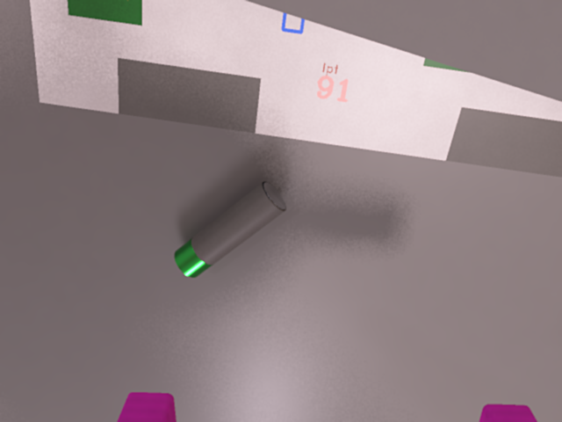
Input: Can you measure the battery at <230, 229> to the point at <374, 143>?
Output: 6.5cm
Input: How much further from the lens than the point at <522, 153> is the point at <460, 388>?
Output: 5.1cm
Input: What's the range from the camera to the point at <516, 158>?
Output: 17.6cm
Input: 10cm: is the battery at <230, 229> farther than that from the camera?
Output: yep
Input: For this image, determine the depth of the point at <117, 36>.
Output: 16.7cm
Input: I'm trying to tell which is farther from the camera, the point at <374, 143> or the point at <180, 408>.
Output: the point at <180, 408>
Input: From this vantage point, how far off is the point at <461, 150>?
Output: 17.7cm
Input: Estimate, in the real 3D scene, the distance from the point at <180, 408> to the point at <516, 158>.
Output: 20.0cm
